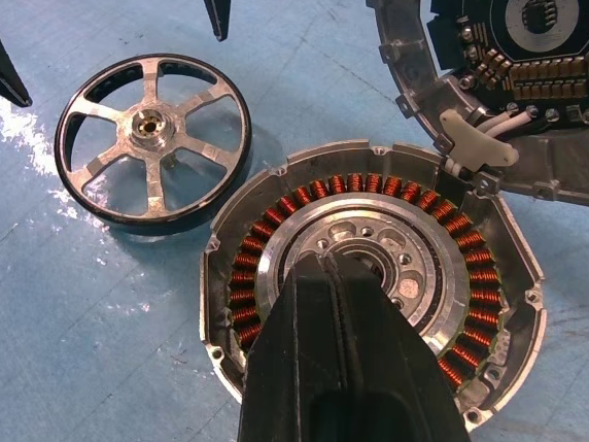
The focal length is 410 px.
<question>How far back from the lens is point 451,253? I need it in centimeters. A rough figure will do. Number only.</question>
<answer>12</answer>
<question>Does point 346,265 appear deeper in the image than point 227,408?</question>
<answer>no</answer>
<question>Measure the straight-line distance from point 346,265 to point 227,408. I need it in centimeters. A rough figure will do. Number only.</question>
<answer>8</answer>
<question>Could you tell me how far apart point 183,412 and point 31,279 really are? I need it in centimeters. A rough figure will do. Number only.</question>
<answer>10</answer>
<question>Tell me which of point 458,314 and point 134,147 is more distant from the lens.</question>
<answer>point 134,147</answer>
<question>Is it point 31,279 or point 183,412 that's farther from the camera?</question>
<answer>point 31,279</answer>
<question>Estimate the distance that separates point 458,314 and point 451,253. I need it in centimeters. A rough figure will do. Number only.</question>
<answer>2</answer>
